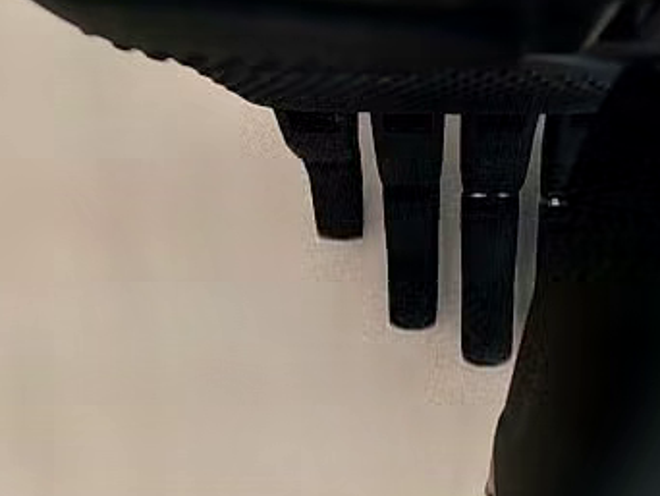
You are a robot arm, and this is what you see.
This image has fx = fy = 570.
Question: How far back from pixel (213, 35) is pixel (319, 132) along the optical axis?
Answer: 9.8 centimetres

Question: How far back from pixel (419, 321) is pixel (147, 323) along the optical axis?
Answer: 5.7 centimetres

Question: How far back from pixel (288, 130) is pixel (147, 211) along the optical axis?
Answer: 9.1 centimetres

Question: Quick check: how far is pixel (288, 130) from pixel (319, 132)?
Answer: 1.0 centimetres

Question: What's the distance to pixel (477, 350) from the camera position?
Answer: 19.0 centimetres

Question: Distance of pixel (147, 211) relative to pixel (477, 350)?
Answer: 14.3 centimetres

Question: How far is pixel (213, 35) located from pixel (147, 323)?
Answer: 21.7 centimetres

